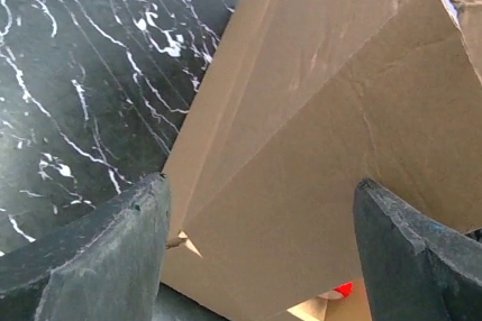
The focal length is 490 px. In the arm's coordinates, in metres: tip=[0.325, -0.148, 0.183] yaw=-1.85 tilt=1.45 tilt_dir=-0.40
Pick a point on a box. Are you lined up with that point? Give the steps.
Box: at (376, 80)
Spot straight below the gripper: (44, 272)
Gap right in the image ~ 0.006 m
Gap up in the image ~ 0.020 m
Image right, in the arm's axes = (cos(yaw), sin(yaw)) = (cos(-1.85), sin(-1.85)) = (-0.276, -0.961)
Image up, in the arm's axes = (-sin(yaw), cos(yaw)) = (0.961, -0.276)
Move = gap right * image right + gap up * image up = 0.006 * (-0.276, -0.961) + 0.020 * (0.961, -0.276) = (0.018, -0.011) m
New position = tip + move = (0.325, -0.148) + (0.018, -0.011) = (0.343, -0.159) m
Distance to move = sqrt(0.018**2 + (-0.011)**2) = 0.021 m
Lined up (within 0.02 m)? 0.021 >= 0.02, so no
